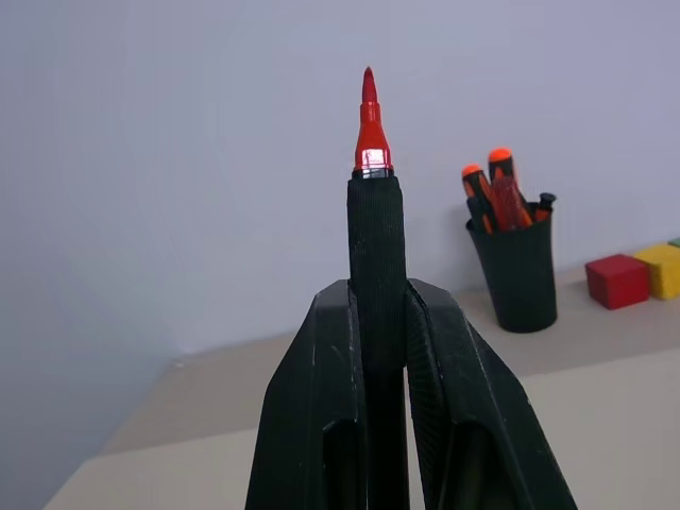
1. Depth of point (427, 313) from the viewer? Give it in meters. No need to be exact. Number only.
0.08
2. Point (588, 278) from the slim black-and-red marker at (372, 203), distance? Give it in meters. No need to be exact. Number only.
0.45
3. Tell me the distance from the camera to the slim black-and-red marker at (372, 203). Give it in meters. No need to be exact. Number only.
0.09
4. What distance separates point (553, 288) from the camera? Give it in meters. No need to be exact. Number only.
0.43
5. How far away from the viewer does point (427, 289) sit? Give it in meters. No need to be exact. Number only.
0.09
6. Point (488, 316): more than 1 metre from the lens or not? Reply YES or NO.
NO
